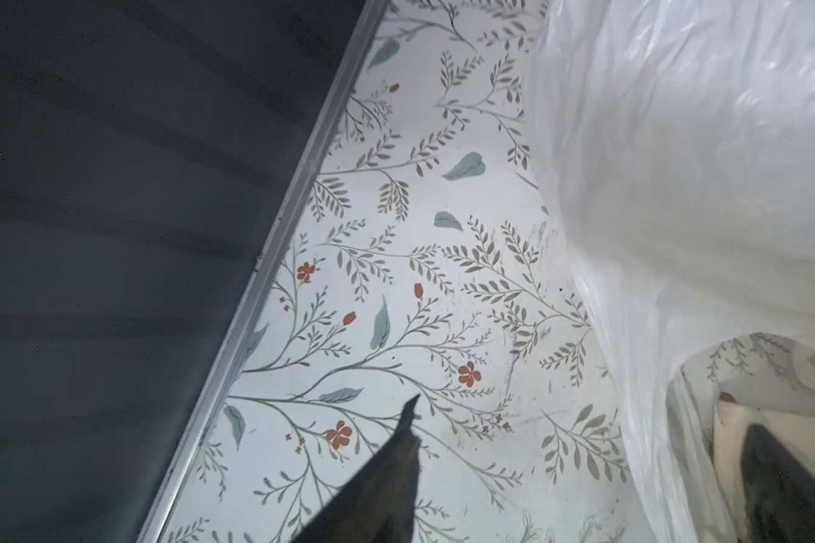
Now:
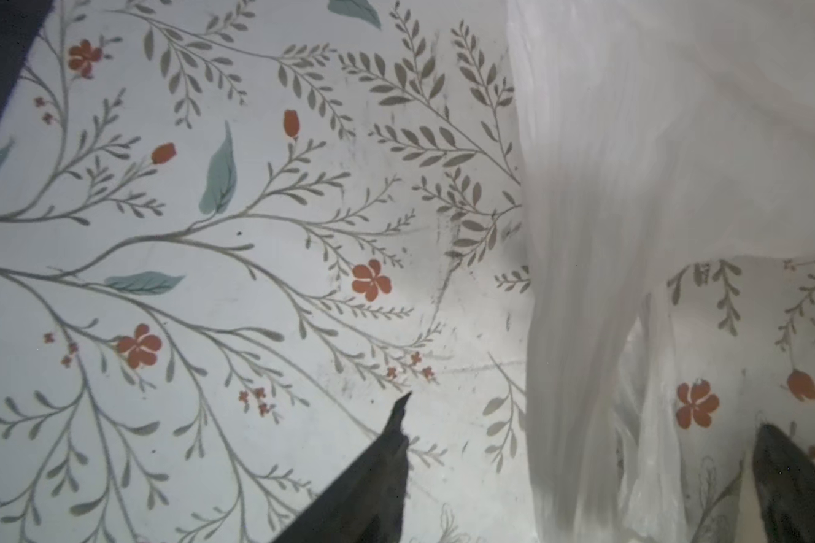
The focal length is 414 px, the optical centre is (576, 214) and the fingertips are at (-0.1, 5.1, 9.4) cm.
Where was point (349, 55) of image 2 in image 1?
[447, 248]
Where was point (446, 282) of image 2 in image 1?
[512, 369]
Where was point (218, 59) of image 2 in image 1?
[376, 261]
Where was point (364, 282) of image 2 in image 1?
[465, 376]
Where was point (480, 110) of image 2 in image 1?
[521, 267]
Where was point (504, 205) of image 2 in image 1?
[539, 318]
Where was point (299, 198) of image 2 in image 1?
[425, 332]
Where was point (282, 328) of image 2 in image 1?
[420, 411]
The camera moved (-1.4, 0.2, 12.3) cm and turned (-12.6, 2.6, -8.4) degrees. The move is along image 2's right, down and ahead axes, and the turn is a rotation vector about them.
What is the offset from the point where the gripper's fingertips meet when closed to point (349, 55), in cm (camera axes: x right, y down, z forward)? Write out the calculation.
Same point in image 1: (447, 248)
Lens distortion: small, but non-square pixels can throw off triangulation
Depth ≈ 15.8 cm
Right of the camera ≈ -8.7 cm
Down from the camera ≈ -5.7 cm
From the fingertips = (right, down, depth) − fingertips = (-8.7, -5.7, 15.8) − (-0.1, 5.1, 9.4) = (-8.6, -10.8, 6.4) cm
Between the fingers? no
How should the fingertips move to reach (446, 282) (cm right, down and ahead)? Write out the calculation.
Same point in image 1: (512, 369)
Lens distortion: small
Corrected for the turn = (512, 369) rotated by (12.6, -2.6, 8.4) degrees = (482, 261)
Shift in x = 482 − 446 = 36 px
Pixels from centre = 482 − 576 = -94 px
Depth = (focal length × move right − pixels from centre × move ahead) / shift = (414 × (-1.4) − (-94) × 12.3) / 36 = (-579.6 − (-1156.2)) / 36 = 576.6 / 36 = 16.0 cm
Right of the camera ≈ -5.1 cm
Down from the camera ≈ 2.5 cm
From the fingertips = (right, down, depth) − fingertips = (-5.1, 2.5, 16.0) − (-0.1, 5.1, 9.4) = (-5.0, -2.6, 6.6) cm
Between the fingers? no
